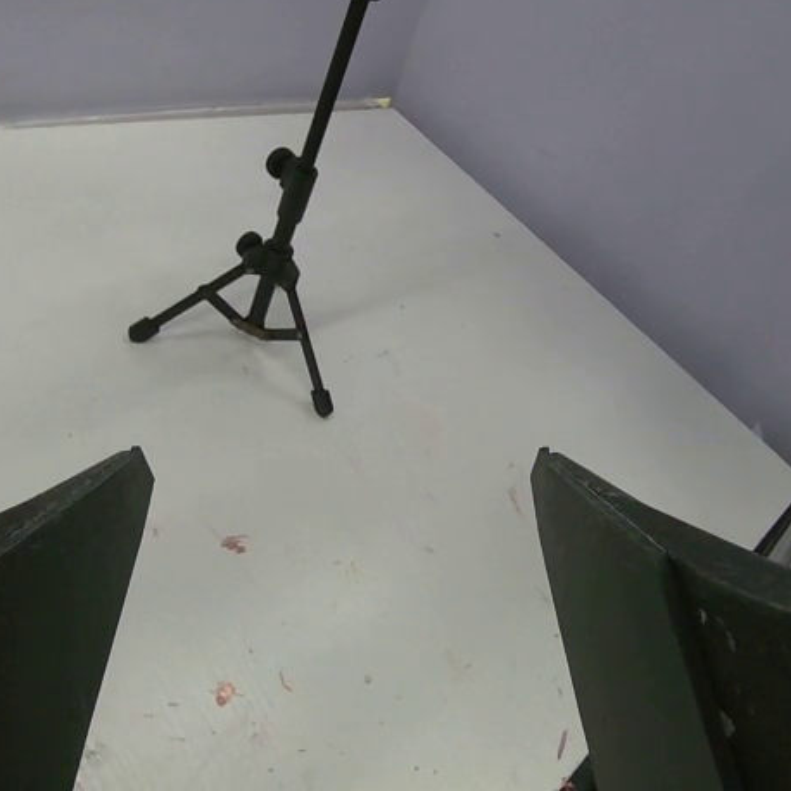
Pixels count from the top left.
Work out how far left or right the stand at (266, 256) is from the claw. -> left 6.7 cm
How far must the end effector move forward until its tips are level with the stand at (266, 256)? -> approximately 30.4 cm
